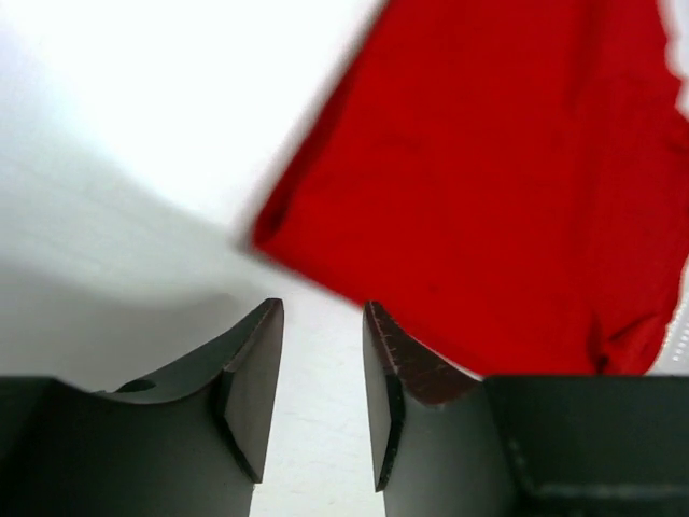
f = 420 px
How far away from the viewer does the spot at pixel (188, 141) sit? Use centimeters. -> Around 14.4 centimeters.
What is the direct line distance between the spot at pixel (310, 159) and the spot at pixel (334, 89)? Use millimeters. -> Around 30 millimeters.
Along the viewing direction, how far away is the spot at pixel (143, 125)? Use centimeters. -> Around 13.5 centimeters.
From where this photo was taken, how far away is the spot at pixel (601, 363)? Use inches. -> Around 17.7 inches.
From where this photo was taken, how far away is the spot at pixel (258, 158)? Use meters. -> Around 0.161 meters.
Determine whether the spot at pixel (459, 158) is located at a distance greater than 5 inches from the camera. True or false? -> True.
